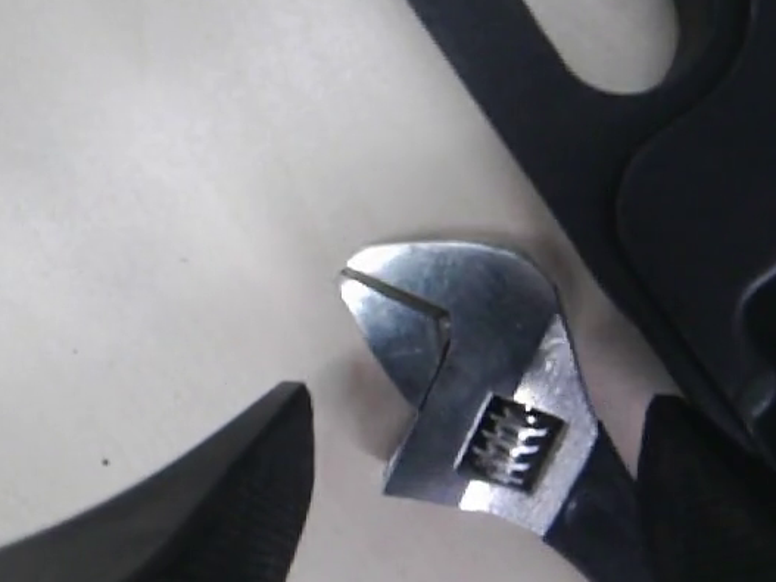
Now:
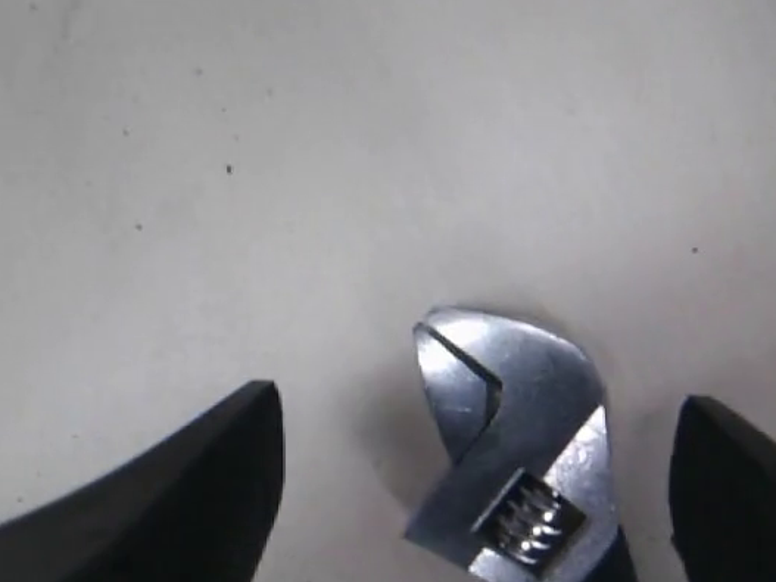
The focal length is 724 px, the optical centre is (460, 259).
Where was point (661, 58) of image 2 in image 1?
out of view
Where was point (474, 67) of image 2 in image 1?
out of view
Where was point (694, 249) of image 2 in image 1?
out of view
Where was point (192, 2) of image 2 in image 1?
out of view
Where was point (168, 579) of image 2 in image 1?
on the gripper
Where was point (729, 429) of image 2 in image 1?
on the gripper
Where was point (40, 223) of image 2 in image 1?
out of view
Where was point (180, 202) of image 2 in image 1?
out of view
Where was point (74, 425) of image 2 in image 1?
out of view
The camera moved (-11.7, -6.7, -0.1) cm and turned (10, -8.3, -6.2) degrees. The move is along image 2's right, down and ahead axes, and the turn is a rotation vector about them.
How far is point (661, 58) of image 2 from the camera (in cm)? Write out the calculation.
In image 1: out of view, so can't triangulate
Depth ≈ 15.4 cm
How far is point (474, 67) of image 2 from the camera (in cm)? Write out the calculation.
In image 1: out of view, so can't triangulate
Depth ≈ 15.9 cm
